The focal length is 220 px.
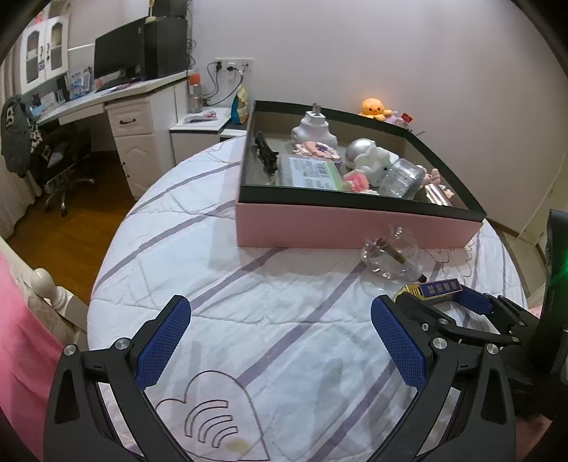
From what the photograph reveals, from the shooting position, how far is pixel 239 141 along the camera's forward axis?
1.008 ft

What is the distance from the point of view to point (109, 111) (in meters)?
0.733

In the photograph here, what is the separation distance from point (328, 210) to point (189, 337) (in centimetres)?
12.8

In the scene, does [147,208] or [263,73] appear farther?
[263,73]

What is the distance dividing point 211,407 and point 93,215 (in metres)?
1.571

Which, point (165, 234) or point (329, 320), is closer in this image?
point (329, 320)

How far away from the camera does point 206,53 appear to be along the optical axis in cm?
96.4

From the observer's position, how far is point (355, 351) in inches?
4.94

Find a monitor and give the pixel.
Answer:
(118, 59)

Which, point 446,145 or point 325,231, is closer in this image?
point 325,231

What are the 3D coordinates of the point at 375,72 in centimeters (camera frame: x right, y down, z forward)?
(58.4, -97.4, 96.2)

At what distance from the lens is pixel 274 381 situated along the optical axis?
0.355ft

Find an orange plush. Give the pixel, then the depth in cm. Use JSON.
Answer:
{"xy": [373, 108], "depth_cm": 100.2}

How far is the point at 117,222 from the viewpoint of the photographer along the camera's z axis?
1.066m

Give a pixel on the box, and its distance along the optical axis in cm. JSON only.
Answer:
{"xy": [431, 290], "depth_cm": 14.2}

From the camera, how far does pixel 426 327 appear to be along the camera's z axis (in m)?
0.103

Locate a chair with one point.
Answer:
[60, 160]

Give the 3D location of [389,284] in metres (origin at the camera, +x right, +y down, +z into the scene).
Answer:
(0.095, 0.043, 0.166)

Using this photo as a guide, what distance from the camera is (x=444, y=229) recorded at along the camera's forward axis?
7.02 inches

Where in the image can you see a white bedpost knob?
(42, 281)

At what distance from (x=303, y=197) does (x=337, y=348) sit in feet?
0.343

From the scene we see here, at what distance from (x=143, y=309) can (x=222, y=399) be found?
8.0 centimetres
